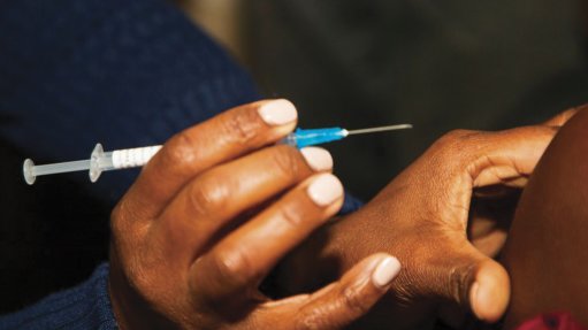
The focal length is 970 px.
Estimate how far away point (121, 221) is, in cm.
30.2
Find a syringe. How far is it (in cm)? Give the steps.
Position in the image: (147, 152)
Endpoints: (23, 173), (410, 124)
Span in pixels = √((410 - 23)² + (173 - 124)²) = 390 px
Actual span ≈ 12.7 cm
Depth = focal length · actual span / span in pixels = 970 · 12.7 / 390 = 31.6 cm
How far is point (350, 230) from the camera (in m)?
0.357
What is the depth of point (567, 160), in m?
0.296
